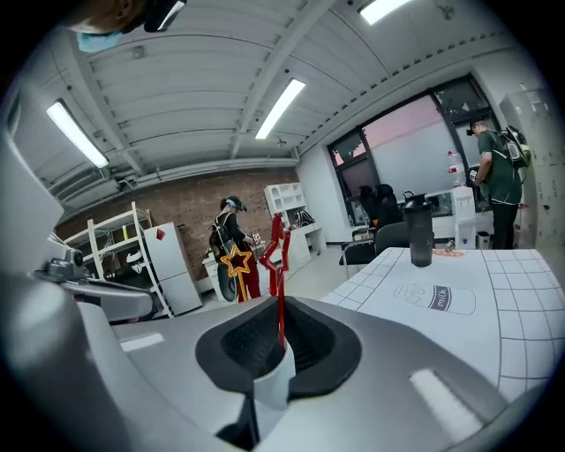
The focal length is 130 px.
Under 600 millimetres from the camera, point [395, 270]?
yep

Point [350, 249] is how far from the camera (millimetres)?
around 1323 millimetres

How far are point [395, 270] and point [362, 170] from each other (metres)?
around 2.994 metres

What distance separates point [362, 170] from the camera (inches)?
around 100.8 inches

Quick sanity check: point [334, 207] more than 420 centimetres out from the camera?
nope

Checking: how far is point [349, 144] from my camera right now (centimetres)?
around 257.9 centimetres

